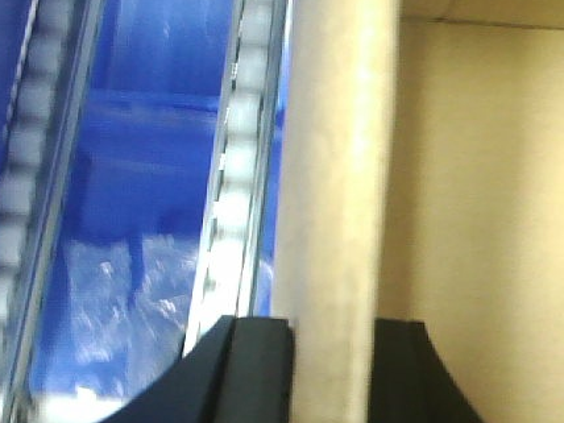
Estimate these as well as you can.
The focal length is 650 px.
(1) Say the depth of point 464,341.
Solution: 29.0 centimeters
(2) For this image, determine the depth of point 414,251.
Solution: 29.9 centimeters
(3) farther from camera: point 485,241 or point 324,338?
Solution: point 485,241
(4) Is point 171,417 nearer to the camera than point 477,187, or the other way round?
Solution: point 171,417
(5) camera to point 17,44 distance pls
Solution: 48.3 centimeters
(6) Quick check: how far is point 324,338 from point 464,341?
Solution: 21.6 centimeters
